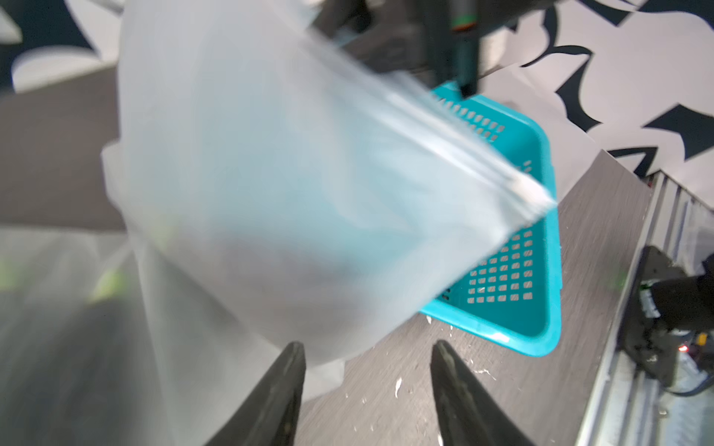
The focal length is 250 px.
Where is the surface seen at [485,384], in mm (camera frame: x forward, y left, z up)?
(277, -135, -177)

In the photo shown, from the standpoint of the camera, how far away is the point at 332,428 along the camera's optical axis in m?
0.229

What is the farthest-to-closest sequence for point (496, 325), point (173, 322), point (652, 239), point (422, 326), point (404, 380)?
1. point (652, 239)
2. point (422, 326)
3. point (404, 380)
4. point (173, 322)
5. point (496, 325)

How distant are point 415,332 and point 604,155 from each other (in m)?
0.528

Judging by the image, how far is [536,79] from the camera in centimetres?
56.0

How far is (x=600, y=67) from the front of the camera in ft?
1.575

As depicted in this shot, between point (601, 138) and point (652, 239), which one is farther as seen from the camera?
point (601, 138)

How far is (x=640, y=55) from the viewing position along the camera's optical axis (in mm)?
438

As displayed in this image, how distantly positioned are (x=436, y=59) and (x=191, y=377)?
11.50 inches

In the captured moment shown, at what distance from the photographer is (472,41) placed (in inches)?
4.26

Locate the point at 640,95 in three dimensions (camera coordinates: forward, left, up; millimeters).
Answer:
(464, -515, 207)

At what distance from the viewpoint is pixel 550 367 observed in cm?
30.2

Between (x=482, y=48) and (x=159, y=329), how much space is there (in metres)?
0.316

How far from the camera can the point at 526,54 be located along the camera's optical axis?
0.550 metres

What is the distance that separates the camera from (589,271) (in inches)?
14.82

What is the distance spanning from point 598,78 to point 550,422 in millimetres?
574

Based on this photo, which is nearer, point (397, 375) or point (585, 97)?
point (397, 375)
